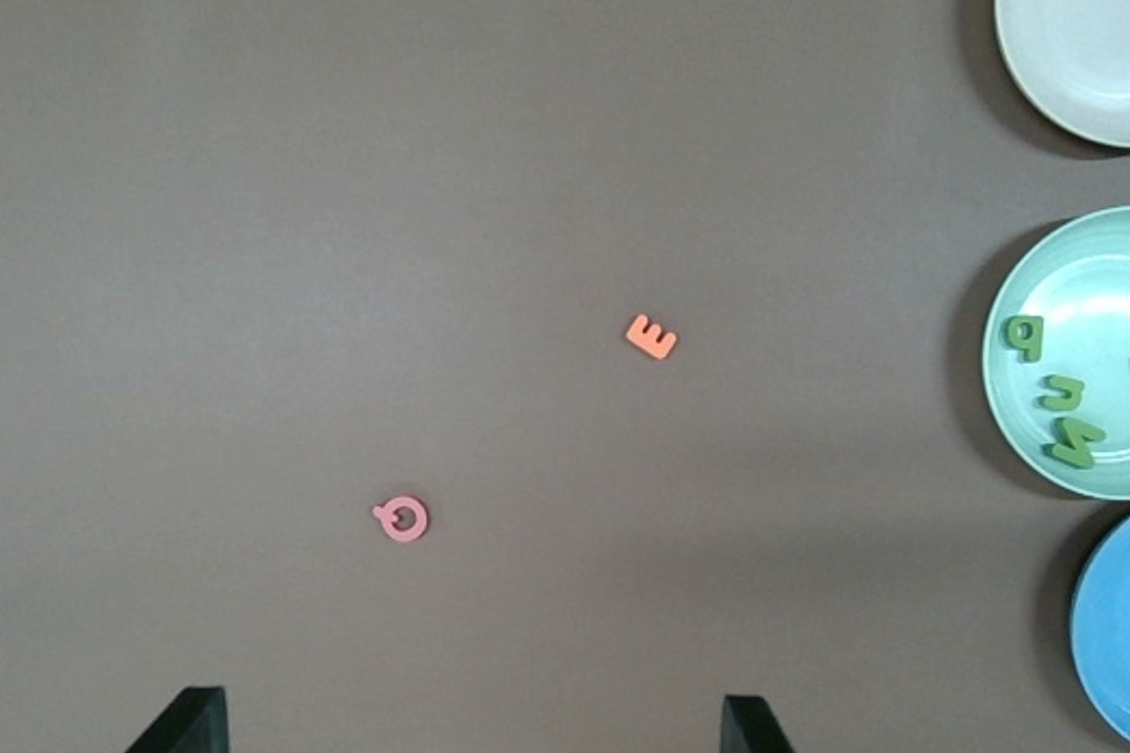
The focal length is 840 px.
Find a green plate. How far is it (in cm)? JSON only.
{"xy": [1100, 321], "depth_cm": 57.9}
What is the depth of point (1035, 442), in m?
0.581
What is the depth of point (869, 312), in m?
0.586
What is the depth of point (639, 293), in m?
0.589
